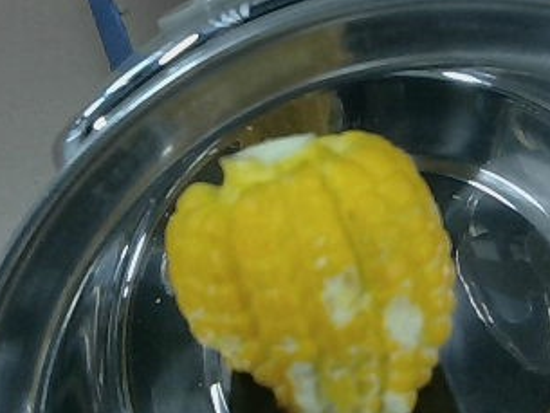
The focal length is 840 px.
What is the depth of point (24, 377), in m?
0.20
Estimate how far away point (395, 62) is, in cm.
19.5
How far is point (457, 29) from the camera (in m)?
0.19
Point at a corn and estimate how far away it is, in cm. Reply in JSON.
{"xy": [311, 266], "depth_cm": 13.7}
